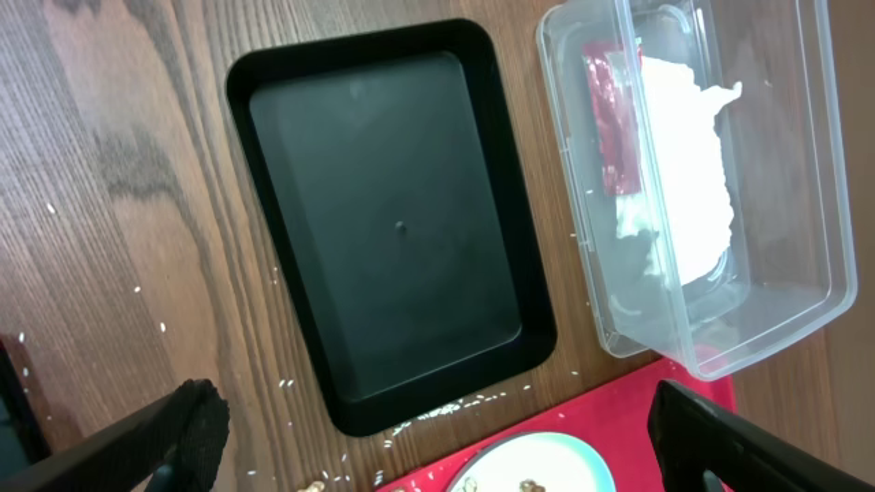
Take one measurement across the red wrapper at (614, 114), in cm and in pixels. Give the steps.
True span ≈ 13.2 cm
Edge pixels: (603, 42), (626, 192)
Span in pixels = √((626 − 603)² + (192 − 42)²) = 152 px
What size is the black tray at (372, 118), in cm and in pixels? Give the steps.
True span ≈ 28.3 cm
Edge pixels: (348, 37), (458, 395)
Span in pixels = √((458 − 348)² + (395 − 37)²) = 375 px
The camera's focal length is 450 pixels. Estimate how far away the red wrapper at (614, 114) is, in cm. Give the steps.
Depth = focal length × true span / span in pixels = 450 × 13.2 / 152 = 39.1 cm
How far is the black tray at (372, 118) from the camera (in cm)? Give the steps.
Depth = focal length × true span / span in pixels = 450 × 28.3 / 375 = 34.0 cm
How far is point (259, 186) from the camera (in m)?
0.308
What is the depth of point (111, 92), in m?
0.287
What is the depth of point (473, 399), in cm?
38.4
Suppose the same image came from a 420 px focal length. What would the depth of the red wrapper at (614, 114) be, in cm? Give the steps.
Depth = focal length × true span / span in pixels = 420 × 13.2 / 152 = 36.5 cm
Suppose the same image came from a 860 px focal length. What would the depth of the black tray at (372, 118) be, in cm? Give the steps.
Depth = focal length × true span / span in pixels = 860 × 28.3 / 375 = 64.9 cm
